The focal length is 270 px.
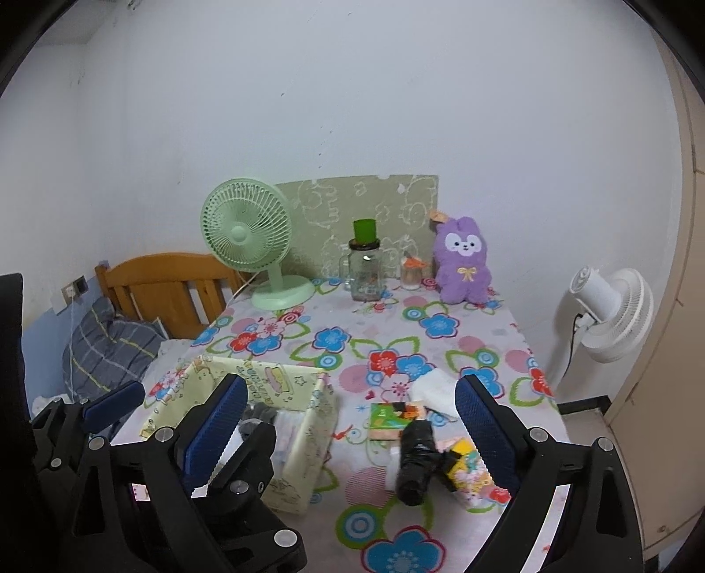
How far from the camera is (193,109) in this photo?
571 millimetres

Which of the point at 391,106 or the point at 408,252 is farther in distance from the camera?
the point at 408,252

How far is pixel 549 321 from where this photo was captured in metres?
0.73

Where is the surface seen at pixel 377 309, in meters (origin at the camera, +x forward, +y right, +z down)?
(0.605, 0.060, 0.016)

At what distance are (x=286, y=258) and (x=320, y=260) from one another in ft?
0.34

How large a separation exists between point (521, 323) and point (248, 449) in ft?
2.90

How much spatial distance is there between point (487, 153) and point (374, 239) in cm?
37.7

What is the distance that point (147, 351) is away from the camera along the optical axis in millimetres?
797

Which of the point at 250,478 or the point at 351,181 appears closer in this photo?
the point at 250,478

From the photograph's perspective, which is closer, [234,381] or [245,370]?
[234,381]

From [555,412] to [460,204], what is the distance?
53.3cm

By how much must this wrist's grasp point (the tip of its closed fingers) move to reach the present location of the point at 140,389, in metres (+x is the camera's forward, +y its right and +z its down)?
(0.007, -0.144, 0.023)

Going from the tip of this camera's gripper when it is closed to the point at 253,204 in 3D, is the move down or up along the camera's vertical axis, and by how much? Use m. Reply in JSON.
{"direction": "up", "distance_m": 0.226}

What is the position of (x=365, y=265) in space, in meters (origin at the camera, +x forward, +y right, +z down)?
(0.601, 0.034, -0.083)

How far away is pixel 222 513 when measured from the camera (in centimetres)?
6.2

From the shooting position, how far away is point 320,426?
10.71 inches

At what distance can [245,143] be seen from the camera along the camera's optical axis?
24.51 inches

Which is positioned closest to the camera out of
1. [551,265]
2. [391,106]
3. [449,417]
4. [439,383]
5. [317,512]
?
[317,512]

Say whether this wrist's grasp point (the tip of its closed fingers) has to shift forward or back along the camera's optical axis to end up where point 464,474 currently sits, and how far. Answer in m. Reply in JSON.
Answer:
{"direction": "forward", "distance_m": 0.100}

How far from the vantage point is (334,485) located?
26.5 cm

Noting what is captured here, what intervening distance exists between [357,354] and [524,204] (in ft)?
1.92

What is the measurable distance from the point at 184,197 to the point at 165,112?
32.7 cm

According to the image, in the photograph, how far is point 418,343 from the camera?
48.7 centimetres

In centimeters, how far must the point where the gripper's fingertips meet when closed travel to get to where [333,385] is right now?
30.1

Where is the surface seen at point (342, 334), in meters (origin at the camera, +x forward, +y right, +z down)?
(0.535, -0.015, 0.063)

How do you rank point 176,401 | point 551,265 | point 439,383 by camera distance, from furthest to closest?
point 551,265
point 439,383
point 176,401

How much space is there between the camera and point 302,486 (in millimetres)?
213
